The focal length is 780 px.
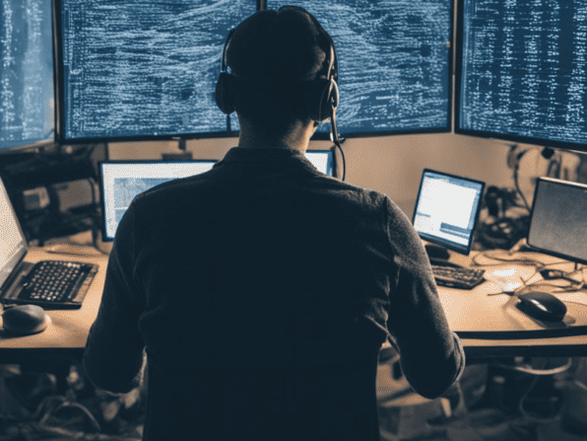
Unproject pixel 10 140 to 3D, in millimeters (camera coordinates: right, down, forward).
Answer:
(-769, -216, 2068)

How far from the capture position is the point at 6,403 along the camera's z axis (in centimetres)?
269

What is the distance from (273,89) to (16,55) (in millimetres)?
1168

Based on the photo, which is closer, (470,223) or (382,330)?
(382,330)

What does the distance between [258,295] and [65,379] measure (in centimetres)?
162

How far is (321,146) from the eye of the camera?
2.75m

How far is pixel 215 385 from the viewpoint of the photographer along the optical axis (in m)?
1.10

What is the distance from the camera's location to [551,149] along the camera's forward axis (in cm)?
225

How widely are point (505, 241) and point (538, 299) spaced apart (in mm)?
536

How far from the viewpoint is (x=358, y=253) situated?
1.09m

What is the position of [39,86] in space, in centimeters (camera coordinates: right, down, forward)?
(-71, -38, 214)

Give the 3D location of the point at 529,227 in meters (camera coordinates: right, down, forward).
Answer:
(0.66, 0.02, 2.20)

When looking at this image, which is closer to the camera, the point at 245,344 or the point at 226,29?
the point at 245,344

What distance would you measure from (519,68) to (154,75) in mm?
1016

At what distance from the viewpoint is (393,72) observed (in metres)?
2.28

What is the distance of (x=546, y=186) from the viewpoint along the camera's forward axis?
2154 mm

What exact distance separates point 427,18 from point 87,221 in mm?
1192

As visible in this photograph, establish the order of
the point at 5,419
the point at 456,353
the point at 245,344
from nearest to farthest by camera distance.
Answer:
the point at 245,344
the point at 456,353
the point at 5,419

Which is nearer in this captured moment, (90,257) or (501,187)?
(90,257)

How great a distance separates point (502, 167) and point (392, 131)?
0.75 metres

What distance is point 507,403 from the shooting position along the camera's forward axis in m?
2.74

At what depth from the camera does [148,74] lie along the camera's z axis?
213cm

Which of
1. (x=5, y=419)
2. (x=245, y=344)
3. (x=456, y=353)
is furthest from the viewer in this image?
(x=5, y=419)
